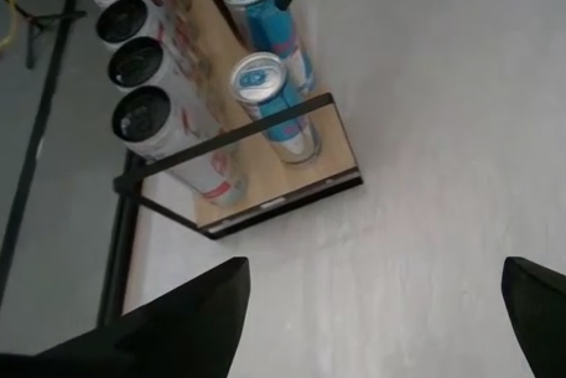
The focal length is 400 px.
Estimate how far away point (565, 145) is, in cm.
45.2
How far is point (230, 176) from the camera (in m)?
0.431
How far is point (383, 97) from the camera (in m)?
0.522
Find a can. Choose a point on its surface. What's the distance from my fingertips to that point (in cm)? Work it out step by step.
Where the fingertips would meet: at (372, 273), depth ≈ 11.0 cm
Can: at (266, 26), depth ≈ 35.9 cm
Ahead = object depth - fingertip depth = 35.9 - 11.0 = 24.9 cm
Right of the fingertips ≈ -7.2 cm
Down from the fingertips ≈ -17.8 cm
Straight-line distance = √(ahead² + right² + down²) = √(24.9² + (-7.2)² + (-17.8)²) = 31.4 cm
